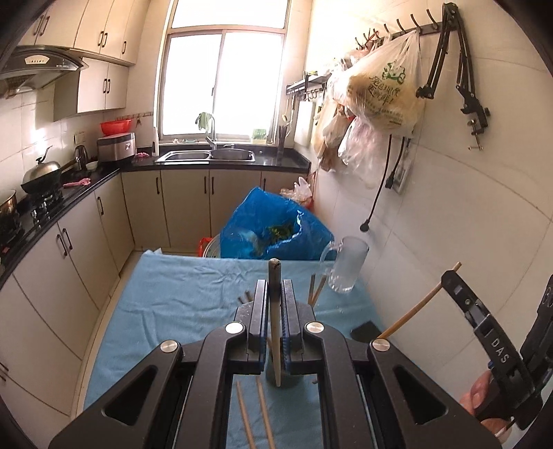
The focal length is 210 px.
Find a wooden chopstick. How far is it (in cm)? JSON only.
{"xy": [238, 389], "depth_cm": 31.9}
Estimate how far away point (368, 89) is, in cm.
41.9
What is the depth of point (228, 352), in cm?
6.9
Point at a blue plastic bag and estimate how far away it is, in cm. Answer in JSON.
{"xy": [246, 234], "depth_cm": 86.5}
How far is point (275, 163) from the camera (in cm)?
149.4
